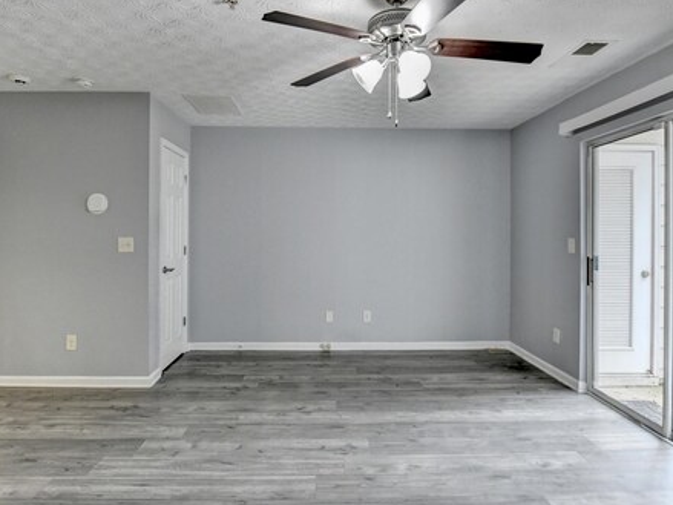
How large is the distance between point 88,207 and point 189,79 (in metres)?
1.39

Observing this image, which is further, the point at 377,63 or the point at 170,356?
the point at 170,356

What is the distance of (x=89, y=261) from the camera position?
392cm

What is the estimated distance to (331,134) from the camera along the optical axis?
4.89 metres

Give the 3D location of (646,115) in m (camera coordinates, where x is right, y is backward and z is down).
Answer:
(1.95, -2.74, -0.86)

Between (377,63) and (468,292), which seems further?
(468,292)

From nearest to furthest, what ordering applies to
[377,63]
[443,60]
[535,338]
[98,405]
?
[377,63] → [443,60] → [98,405] → [535,338]

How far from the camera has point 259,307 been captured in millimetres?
4999

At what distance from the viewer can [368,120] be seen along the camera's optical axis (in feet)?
14.7

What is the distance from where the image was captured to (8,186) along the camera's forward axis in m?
3.92

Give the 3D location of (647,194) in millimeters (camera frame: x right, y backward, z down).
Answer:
(2529, -3558, -474)

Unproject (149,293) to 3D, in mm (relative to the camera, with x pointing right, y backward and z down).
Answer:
(-1524, -3911, 333)

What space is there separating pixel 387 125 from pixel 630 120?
2.33 meters

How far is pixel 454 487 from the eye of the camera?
2308 millimetres

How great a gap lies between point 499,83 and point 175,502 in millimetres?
3300

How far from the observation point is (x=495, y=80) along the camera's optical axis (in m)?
3.25

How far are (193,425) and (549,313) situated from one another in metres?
3.11

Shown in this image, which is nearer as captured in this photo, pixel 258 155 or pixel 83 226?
pixel 83 226

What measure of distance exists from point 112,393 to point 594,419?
3563mm

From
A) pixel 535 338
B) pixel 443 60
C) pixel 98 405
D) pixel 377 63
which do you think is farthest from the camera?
pixel 535 338

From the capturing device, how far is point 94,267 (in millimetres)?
3914

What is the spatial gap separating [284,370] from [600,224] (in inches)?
118

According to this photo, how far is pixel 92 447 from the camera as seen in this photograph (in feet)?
9.32
